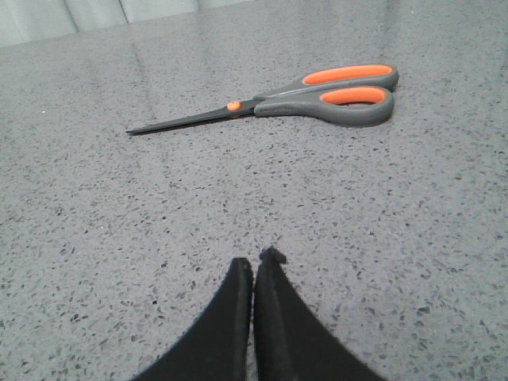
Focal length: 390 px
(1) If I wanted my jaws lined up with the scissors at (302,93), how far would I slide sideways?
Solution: 38 mm to the right
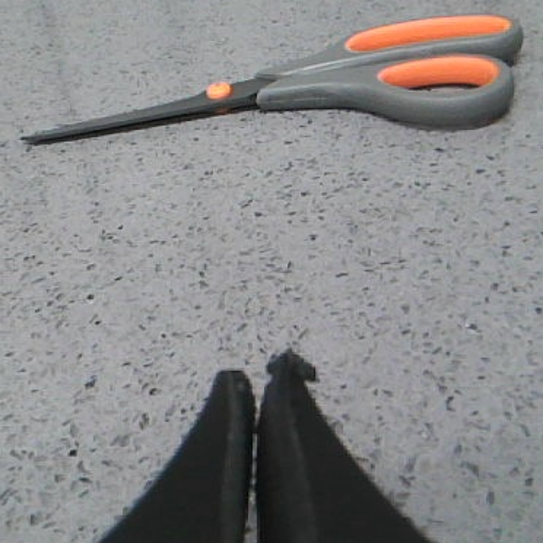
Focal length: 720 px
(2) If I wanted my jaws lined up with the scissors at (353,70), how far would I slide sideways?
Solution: 40 mm to the right
